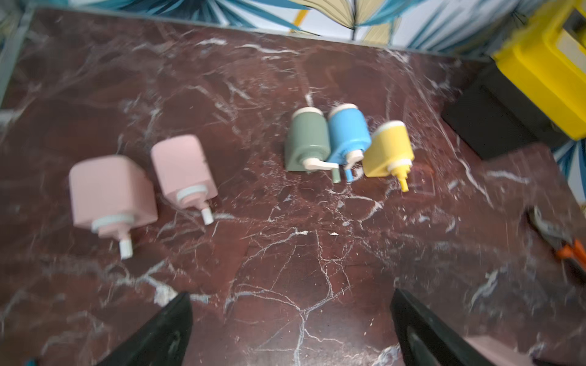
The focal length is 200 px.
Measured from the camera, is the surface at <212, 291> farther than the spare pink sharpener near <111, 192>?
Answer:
yes
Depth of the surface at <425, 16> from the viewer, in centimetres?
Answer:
49.8 cm
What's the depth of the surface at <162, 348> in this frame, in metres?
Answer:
0.074 m
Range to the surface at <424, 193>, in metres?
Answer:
0.401 m
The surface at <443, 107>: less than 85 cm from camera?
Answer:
yes
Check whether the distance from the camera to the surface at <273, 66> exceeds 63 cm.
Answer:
no
